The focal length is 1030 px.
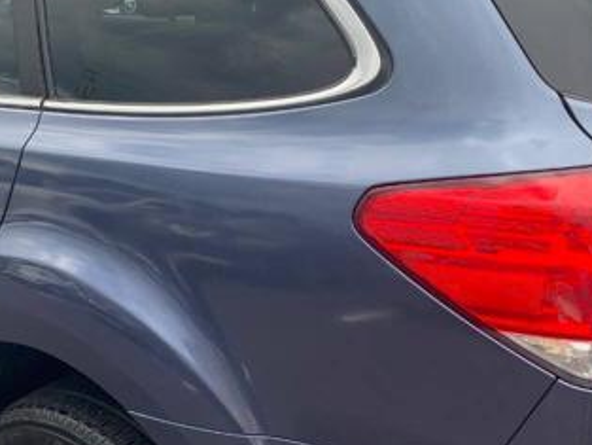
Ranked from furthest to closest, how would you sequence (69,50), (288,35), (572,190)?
(69,50) > (288,35) > (572,190)

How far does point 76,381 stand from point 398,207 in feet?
2.80

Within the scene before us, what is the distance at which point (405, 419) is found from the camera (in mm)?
1410

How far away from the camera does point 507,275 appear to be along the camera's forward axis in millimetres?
1337

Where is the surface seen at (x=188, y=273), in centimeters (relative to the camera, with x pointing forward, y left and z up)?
(159, 17, -8)

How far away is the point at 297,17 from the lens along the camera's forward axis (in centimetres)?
157

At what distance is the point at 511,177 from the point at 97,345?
0.76 m

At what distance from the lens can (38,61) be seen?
1933 mm

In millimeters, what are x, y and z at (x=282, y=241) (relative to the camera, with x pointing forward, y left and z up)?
(1482, 19, -28)

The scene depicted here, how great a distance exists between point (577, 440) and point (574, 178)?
338 millimetres

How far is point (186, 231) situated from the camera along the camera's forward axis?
159cm

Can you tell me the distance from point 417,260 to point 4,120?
93 cm

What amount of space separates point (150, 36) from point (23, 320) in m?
0.55

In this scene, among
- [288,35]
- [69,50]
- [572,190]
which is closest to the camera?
[572,190]

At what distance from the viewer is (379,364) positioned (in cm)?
141

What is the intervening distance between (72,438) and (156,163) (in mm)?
552

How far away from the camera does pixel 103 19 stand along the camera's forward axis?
6.11 ft

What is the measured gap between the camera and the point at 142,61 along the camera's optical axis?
178 centimetres

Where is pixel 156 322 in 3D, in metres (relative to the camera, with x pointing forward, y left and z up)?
(1.62, 0.22, -0.16)

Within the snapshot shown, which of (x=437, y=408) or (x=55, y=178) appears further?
(x=55, y=178)

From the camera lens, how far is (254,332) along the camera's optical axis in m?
1.53

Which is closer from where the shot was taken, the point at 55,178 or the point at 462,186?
the point at 462,186
